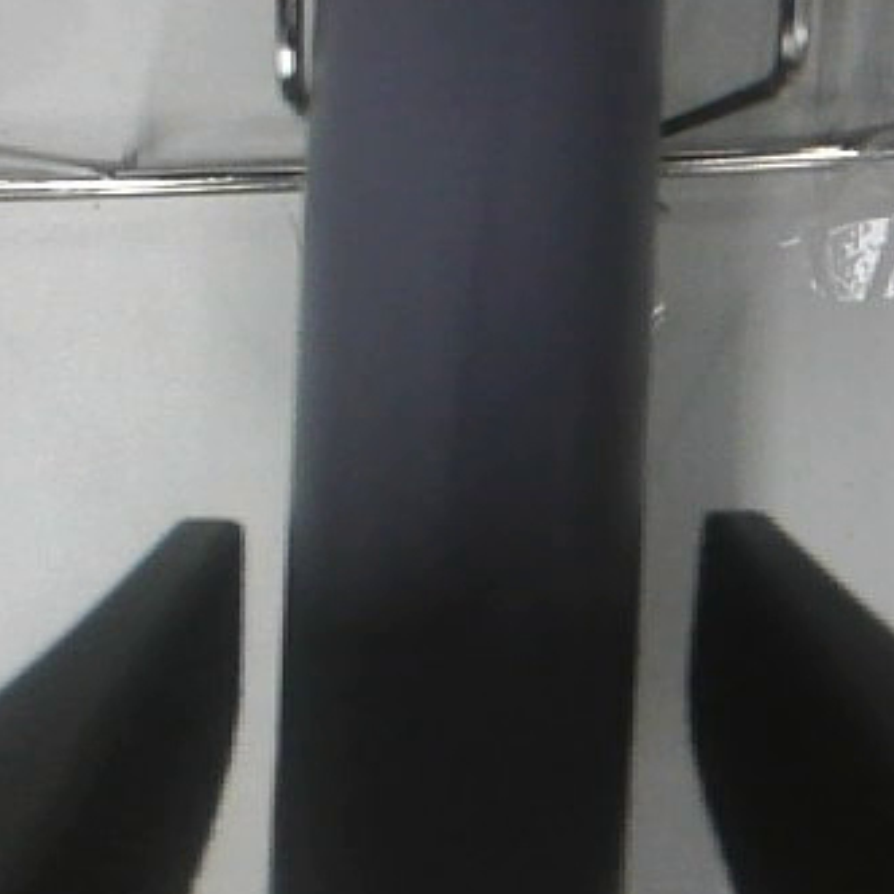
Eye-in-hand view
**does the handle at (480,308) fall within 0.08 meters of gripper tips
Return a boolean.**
true

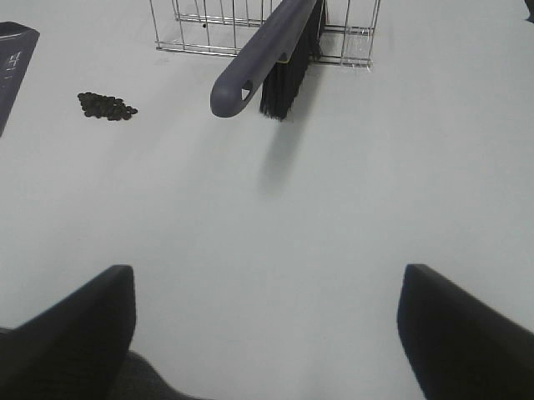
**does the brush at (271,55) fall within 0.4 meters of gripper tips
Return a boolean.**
true

